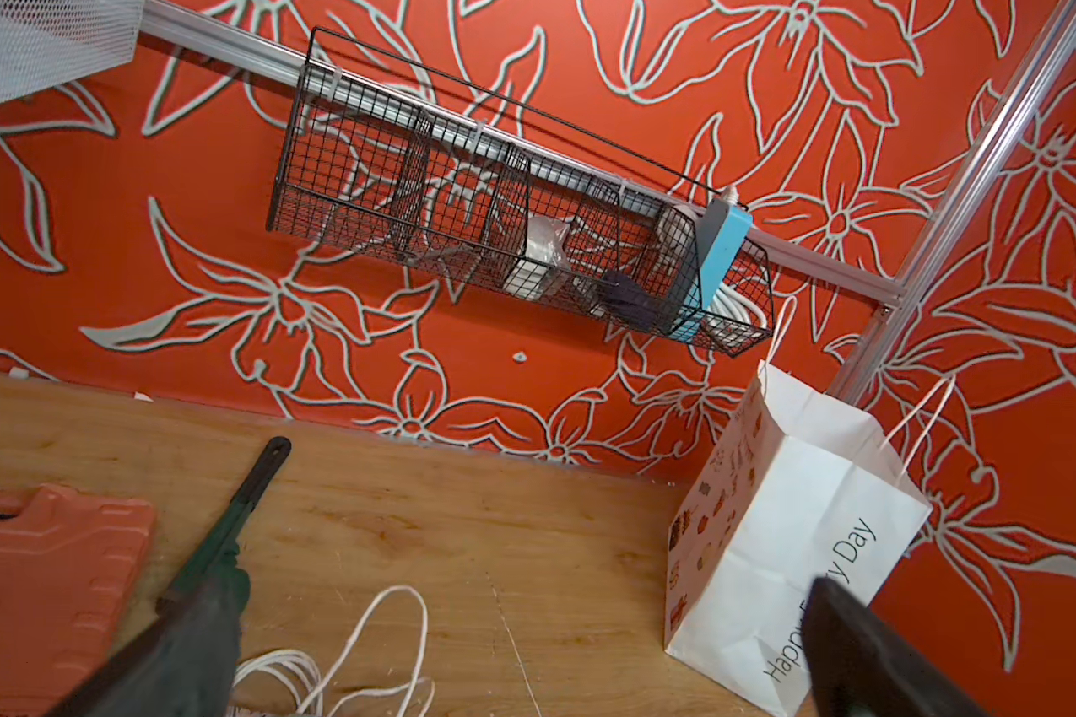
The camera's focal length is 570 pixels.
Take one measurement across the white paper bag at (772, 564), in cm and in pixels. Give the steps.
Actual size ≈ 34.1 cm
Edge pixels: (708, 677), (862, 410)
Size in the image = sqrt((862 - 708)^2 + (677 - 410)^2) = 308 px
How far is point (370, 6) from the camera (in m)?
0.557
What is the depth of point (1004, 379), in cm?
78.2
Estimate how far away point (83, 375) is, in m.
0.619
